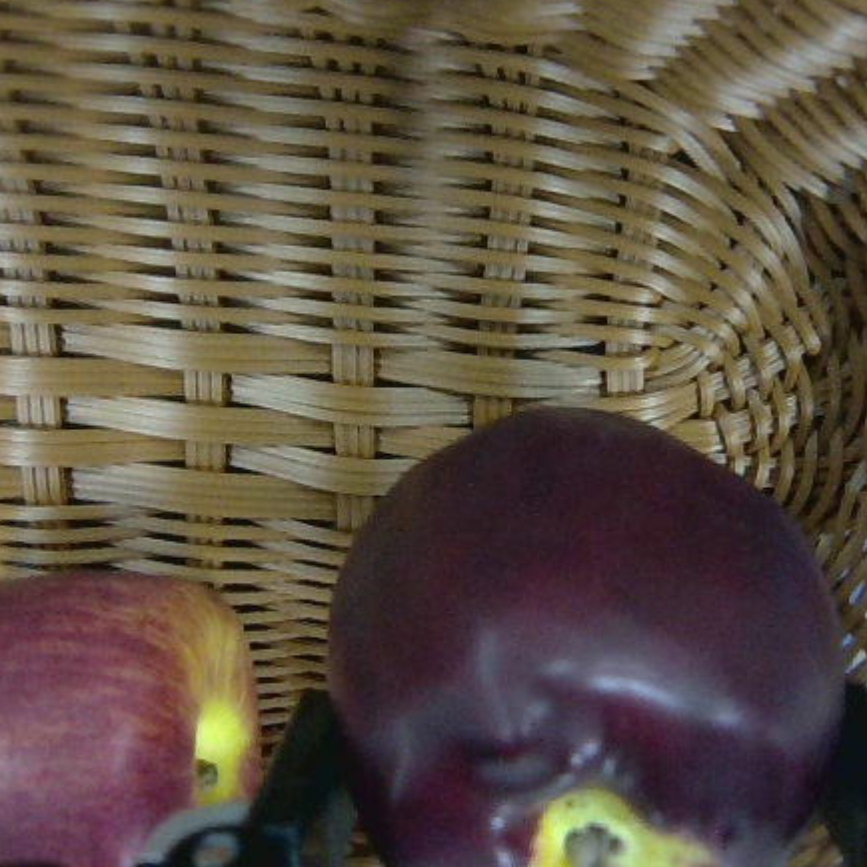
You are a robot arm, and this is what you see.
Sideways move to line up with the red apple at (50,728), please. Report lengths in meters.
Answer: Just about 0.088 meters left.
